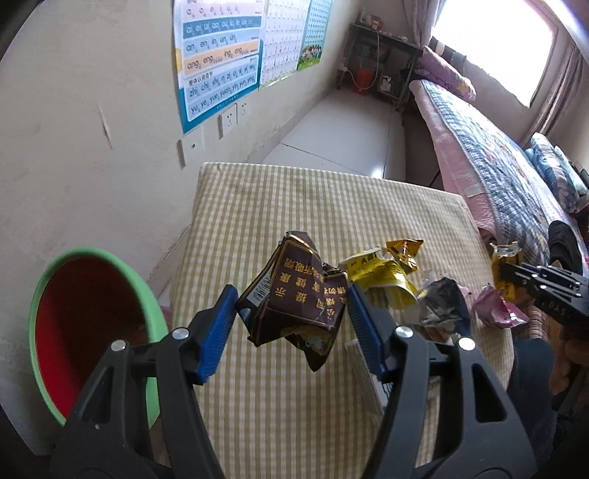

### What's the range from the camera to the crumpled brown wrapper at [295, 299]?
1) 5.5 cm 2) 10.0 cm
2

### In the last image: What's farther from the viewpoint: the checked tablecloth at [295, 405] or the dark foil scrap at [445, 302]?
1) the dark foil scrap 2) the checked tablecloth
1

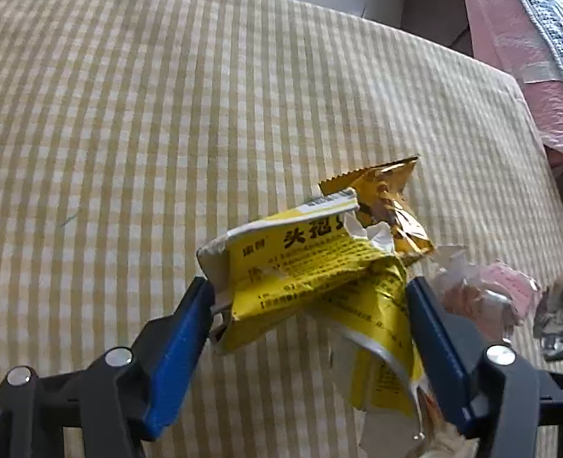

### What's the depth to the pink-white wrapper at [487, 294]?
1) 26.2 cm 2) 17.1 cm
2

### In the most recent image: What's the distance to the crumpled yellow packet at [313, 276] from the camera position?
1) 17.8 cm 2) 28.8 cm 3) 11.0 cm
3

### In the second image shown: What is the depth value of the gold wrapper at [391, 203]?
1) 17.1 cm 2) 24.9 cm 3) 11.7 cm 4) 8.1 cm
1

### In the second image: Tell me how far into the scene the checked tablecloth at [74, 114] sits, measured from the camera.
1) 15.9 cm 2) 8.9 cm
1

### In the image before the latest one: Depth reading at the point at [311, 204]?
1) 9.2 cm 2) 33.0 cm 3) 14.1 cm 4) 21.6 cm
2

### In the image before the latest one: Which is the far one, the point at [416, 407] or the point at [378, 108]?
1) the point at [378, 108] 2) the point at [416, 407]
1

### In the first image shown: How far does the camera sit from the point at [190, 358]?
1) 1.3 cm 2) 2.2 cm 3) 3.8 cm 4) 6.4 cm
4

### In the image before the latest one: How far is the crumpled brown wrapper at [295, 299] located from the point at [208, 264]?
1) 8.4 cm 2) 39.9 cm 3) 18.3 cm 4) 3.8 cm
3

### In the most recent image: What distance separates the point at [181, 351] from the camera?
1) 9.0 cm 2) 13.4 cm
1

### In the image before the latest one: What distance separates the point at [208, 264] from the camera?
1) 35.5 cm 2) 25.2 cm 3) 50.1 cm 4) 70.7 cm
2

